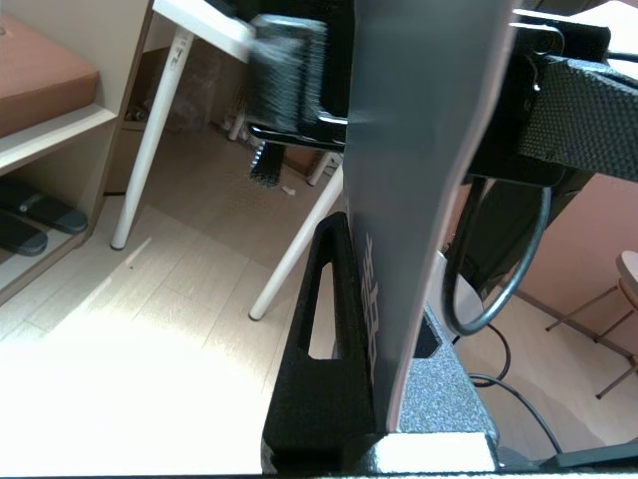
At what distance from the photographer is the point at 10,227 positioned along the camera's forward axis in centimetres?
103.8

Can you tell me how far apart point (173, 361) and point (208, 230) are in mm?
571

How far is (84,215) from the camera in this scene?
118.5cm

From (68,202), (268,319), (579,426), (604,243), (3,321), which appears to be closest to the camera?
(3,321)

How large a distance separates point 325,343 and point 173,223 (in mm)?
664

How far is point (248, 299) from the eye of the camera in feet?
4.664

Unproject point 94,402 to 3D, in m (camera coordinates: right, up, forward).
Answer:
(-0.497, -0.360, 0.937)

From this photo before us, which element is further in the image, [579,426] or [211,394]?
[579,426]

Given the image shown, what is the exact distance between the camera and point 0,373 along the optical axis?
0.885m

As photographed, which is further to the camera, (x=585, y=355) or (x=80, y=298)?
(x=585, y=355)

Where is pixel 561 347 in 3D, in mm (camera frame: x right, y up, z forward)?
(1240, -553, 2223)

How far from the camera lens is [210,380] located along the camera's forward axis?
1.130 meters

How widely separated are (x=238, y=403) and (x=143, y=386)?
24.7cm

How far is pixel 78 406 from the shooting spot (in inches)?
36.03

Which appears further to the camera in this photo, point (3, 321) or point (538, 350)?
point (538, 350)

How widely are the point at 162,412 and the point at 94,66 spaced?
2.648 ft

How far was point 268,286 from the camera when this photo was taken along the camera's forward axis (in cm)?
130.2

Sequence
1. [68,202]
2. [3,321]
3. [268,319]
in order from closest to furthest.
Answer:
1. [3,321]
2. [68,202]
3. [268,319]

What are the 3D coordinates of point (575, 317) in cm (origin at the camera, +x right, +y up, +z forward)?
(140.3, -42.5, 238.7)

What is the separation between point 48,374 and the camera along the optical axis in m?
0.935

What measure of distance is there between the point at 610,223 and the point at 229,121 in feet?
6.289

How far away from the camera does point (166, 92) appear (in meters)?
0.989

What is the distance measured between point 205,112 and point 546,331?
6.586ft
